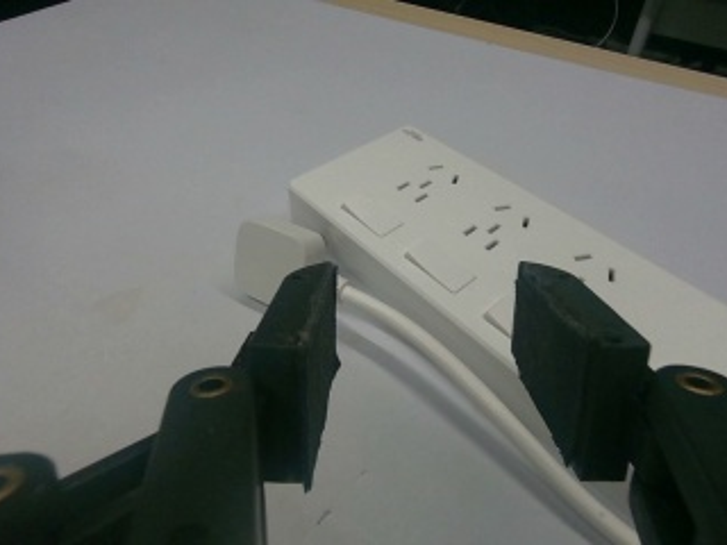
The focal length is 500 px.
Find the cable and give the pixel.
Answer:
[437, 350]

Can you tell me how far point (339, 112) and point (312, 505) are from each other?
26.5cm

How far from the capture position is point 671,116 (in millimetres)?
337

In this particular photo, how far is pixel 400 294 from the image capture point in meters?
0.206

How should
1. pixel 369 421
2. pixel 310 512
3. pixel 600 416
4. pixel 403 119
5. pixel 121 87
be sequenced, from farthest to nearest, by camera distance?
pixel 121 87 → pixel 403 119 → pixel 369 421 → pixel 310 512 → pixel 600 416

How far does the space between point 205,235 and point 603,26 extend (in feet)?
5.857

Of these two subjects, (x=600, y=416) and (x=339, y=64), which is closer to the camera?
(x=600, y=416)

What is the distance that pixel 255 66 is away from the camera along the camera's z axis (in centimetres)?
40.4

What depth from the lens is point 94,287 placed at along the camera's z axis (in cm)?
23.8

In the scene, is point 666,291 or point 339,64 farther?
point 339,64

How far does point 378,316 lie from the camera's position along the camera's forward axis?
7.72 inches

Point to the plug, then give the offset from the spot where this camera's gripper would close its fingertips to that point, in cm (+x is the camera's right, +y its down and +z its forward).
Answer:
(273, 257), offset (-5.1, -1.3, 9.9)

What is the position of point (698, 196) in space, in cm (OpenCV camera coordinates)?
(19.3, -4.4, 27.4)

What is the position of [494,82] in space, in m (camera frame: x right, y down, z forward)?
(0.101, -0.146, 0.376)

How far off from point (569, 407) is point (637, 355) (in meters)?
0.014

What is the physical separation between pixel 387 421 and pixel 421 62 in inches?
12.57

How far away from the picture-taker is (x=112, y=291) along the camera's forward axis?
0.235 metres

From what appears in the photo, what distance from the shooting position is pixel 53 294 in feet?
0.773

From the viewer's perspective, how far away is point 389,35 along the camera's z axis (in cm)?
44.6
